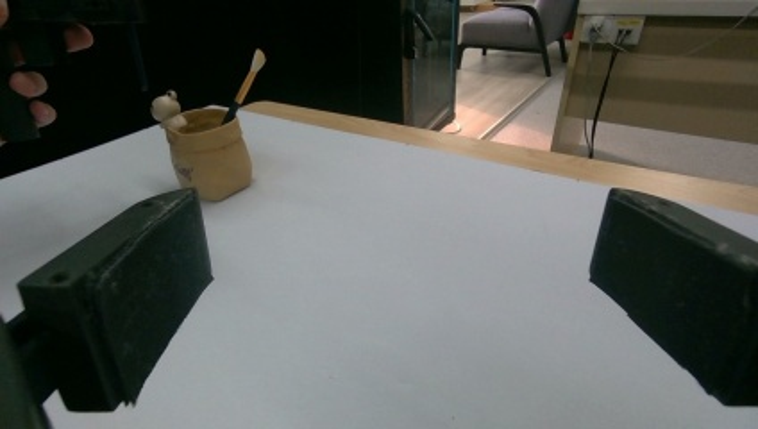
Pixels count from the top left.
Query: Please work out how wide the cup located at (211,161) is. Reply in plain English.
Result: Somewhere near 0.072m.
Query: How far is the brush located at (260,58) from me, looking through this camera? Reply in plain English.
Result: 0.376m, roughly.
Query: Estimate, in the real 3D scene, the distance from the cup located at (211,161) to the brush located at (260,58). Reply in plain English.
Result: roughly 0.111m
